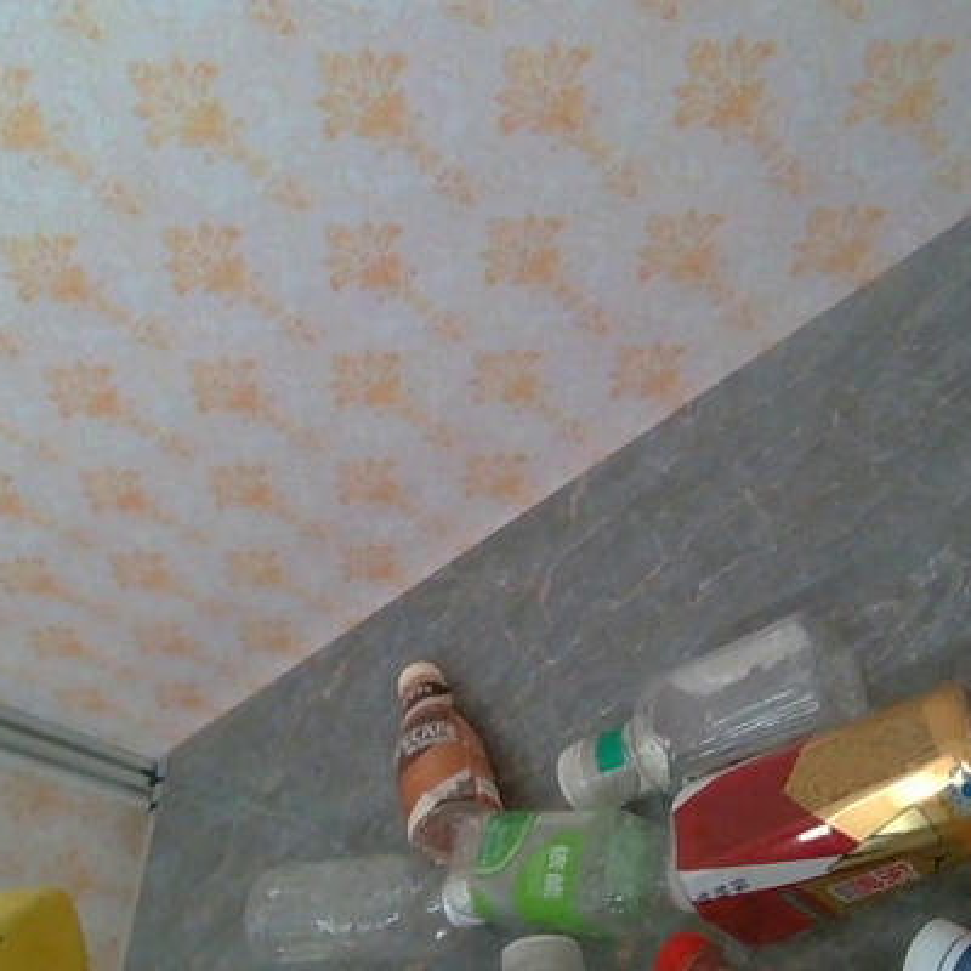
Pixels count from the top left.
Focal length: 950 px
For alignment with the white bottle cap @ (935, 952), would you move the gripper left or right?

Right

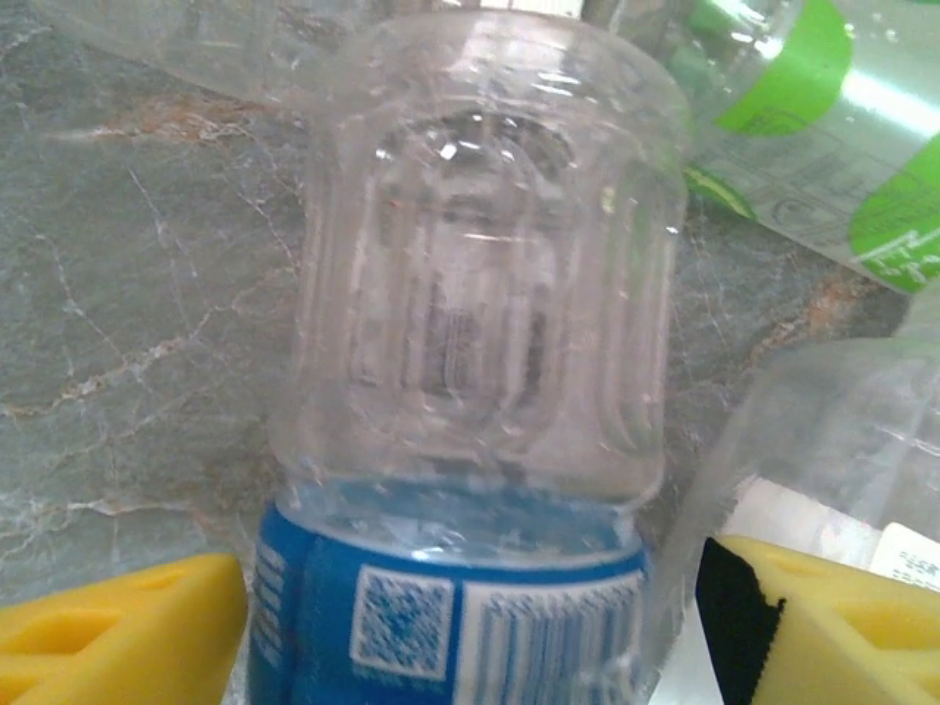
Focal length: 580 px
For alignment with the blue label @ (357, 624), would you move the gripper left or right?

Left

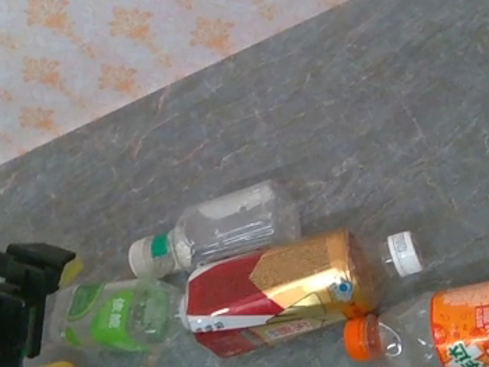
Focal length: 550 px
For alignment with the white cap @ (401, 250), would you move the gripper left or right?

Right

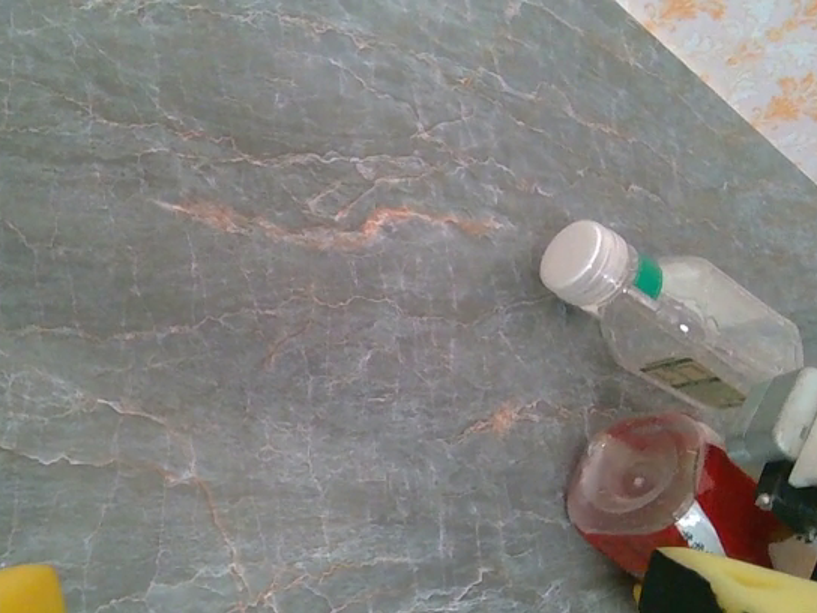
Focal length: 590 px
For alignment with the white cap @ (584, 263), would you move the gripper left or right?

Right

